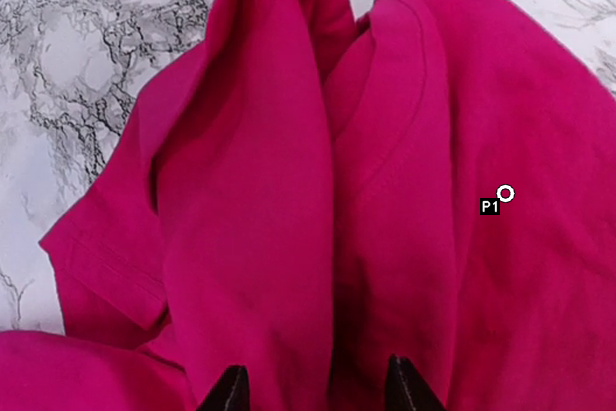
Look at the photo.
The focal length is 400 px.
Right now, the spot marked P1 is 9.7 cm from the gripper tips.
